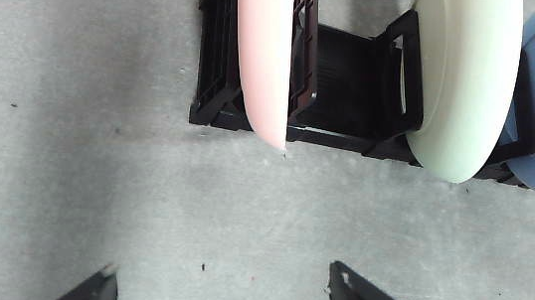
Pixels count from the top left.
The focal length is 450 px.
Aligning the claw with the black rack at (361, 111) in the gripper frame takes 12.9 cm to the right and 2.8 cm down.
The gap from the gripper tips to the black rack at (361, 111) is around 34.3 cm.
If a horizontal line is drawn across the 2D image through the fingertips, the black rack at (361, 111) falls above it.
